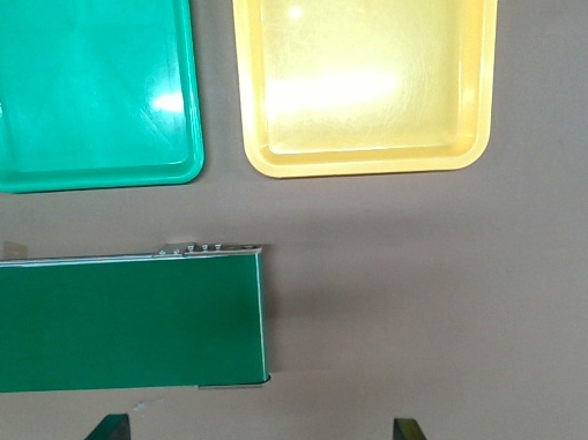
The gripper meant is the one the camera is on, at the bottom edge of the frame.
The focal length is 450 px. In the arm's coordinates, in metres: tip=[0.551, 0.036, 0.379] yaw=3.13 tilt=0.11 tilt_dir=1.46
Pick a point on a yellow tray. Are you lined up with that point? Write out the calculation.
Yellow tray: pixel (367, 91)
Going straight down, the gripper lands at: (286, 246)
Offset right in the image ≈ 0.093 m
Offset up in the image ≈ 0.173 m
Image right, in the arm's axes = (cos(yaw), sin(yaw)) = (cos(3.13), sin(3.13)) = (-1.000, 0.012)
Image up, in the arm's axes = (-sin(yaw), cos(yaw)) = (-0.012, -1.000)
Move = offset right × image right + offset up × image up = 0.093 × (-1.000, 0.012) + 0.173 × (-0.012, -1.000) = (-0.095, -0.172) m
Target = tip + move = (0.551, 0.036) + (-0.095, -0.172) = (0.456, -0.136) m
Distance to move = √((-0.095)² + (-0.172)²) = 0.196 m
Lined up (within 0.02 m)? 0.196 ≥ 0.02, so no
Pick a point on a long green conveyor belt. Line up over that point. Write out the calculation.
Long green conveyor belt: pixel (84, 327)
Going straight down, the gripper lands at: (286, 246)
Offset right in the image ≈ -0.222 m
Offset up in the image ≈ -0.077 m
Image right, in the arm's axes = (cos(yaw), sin(yaw)) = (cos(3.13), sin(3.13)) = (-1.000, 0.012)
Image up, in the arm's axes = (-sin(yaw), cos(yaw)) = (-0.012, -1.000)
Move = offset right × image right + offset up × image up = -0.222 × (-1.000, 0.012) + (-0.077) × (-0.012, -1.000) = (0.223, 0.074) m
Target = tip + move = (0.551, 0.036) + (0.223, 0.074) = (0.774, 0.110) m
Distance to move = √(0.223² + 0.074²) = 0.235 m
Lined up before moving (within 0.02 m)? 0.235 ≥ 0.02, so no
